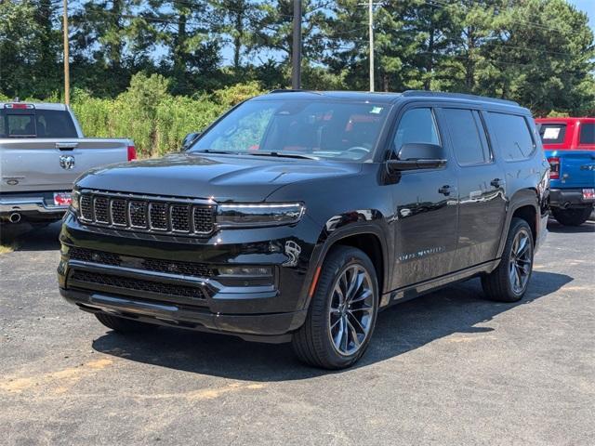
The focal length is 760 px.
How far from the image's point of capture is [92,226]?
4809 millimetres

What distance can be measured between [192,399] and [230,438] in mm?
613

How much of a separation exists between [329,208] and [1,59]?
43.1m

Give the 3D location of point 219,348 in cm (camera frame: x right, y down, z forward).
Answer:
(-56, 90, 541)

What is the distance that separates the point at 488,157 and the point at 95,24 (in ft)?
148

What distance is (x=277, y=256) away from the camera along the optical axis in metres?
4.41

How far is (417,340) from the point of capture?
5.86 metres

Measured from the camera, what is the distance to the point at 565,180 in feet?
43.0

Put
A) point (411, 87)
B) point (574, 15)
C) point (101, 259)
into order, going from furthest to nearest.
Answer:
point (574, 15) > point (411, 87) > point (101, 259)

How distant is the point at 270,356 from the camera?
529 cm

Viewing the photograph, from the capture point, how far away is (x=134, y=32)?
48.0 m

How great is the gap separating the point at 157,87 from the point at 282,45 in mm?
16212

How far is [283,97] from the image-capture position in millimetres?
6410

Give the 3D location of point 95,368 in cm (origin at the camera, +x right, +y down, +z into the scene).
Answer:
(-131, 95, 491)

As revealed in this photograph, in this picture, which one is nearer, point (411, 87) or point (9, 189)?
point (9, 189)

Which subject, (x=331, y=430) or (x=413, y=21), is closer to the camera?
(x=331, y=430)

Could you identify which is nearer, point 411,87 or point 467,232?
point 467,232

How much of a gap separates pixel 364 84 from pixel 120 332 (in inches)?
1956

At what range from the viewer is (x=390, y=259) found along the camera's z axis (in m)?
5.35

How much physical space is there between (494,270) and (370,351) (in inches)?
87.9

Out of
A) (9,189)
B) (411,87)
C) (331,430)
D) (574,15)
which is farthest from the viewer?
(574,15)

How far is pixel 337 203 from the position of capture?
479cm

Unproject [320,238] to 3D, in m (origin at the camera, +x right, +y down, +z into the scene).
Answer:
(0.14, 0.09, 4.61)
